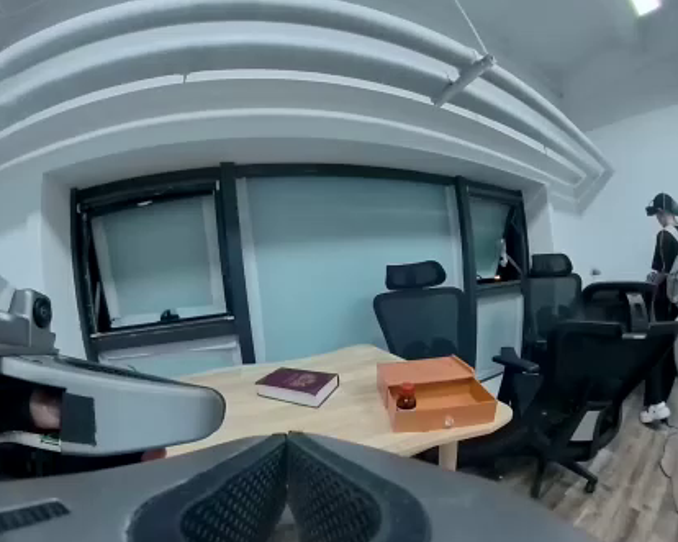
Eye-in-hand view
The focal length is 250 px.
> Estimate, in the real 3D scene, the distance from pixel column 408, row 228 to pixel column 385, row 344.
approx 83 cm
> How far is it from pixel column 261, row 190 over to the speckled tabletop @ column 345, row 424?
I don't see the speckled tabletop anywhere in the frame.
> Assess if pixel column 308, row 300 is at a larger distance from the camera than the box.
Yes.
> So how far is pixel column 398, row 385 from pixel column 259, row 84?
They're about 134 cm apart.
